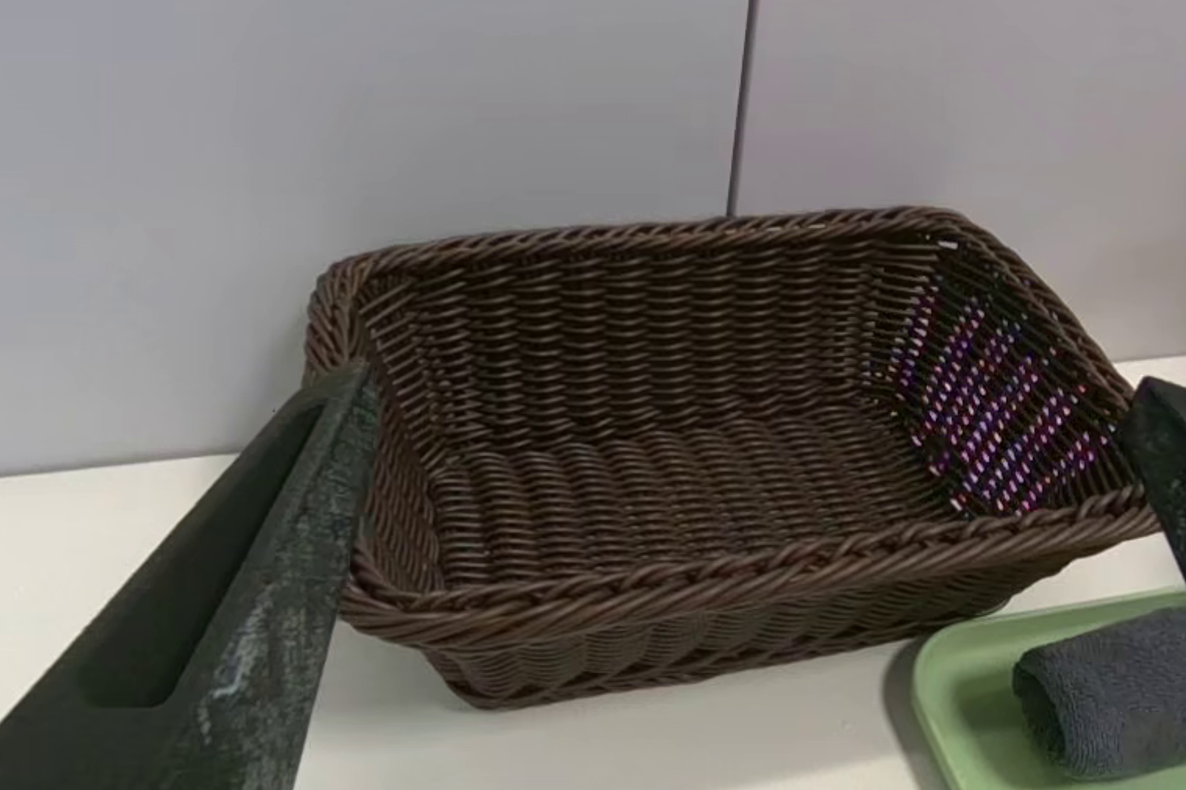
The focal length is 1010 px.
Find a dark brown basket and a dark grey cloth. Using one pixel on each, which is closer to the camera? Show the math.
Dark brown basket: at (747, 458), depth ≈ 47.2 cm
Dark grey cloth: at (1130, 703), depth ≈ 33.9 cm
Comparison: 33.9 < 47.2
Closer to the camera: dark grey cloth
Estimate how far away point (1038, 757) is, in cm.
36.8
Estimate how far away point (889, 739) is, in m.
0.375
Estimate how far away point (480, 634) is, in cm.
29.1
